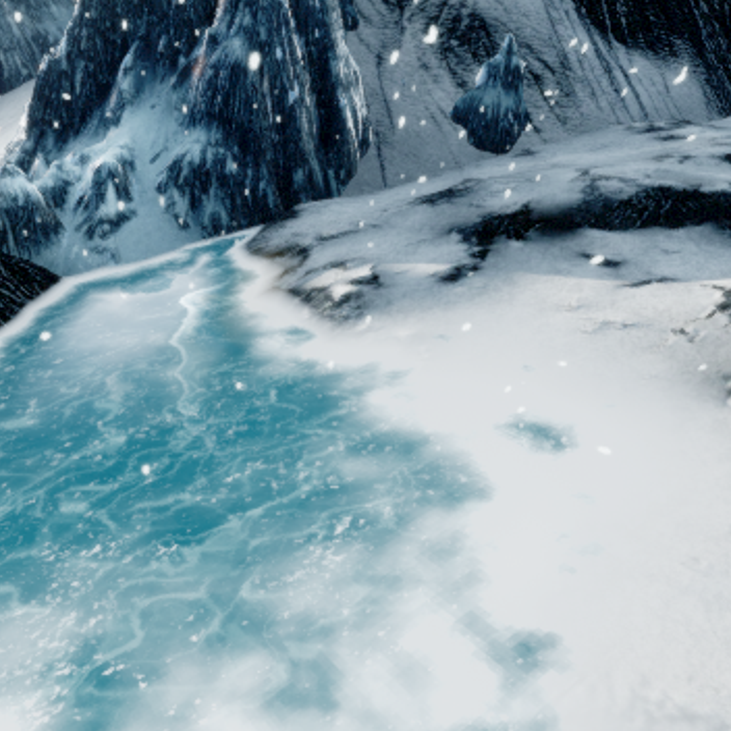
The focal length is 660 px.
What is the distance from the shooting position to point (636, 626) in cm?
304

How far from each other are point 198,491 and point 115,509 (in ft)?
1.99

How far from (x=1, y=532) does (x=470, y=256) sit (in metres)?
5.67

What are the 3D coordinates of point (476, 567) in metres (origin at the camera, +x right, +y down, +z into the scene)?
(0.62, 1.14, 3.64)

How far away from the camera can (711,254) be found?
7.10 metres

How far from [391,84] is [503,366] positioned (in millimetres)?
11230

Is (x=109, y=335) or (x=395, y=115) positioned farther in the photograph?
(x=395, y=115)

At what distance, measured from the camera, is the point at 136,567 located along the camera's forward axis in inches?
165

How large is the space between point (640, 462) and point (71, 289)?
8428 millimetres

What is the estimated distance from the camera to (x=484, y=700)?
2897 millimetres

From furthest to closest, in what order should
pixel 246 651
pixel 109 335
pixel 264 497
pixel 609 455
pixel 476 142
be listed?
pixel 476 142 → pixel 109 335 → pixel 264 497 → pixel 609 455 → pixel 246 651

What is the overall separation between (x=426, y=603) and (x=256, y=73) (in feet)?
38.0

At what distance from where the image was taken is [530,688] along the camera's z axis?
2.89 meters

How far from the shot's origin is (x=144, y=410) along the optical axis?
6.30 m

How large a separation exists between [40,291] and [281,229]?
3.73 m

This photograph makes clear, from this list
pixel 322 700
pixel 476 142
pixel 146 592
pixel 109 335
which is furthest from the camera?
pixel 476 142

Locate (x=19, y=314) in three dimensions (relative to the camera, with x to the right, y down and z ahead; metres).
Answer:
(-4.44, -0.62, 8.63)

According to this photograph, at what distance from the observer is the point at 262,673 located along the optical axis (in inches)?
130

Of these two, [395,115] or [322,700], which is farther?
[395,115]

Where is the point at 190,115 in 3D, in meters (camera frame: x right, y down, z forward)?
(-3.29, -4.65, 12.79)

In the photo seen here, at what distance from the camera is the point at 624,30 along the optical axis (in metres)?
15.8

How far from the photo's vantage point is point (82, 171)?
11.8 m

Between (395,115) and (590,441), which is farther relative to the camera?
(395,115)
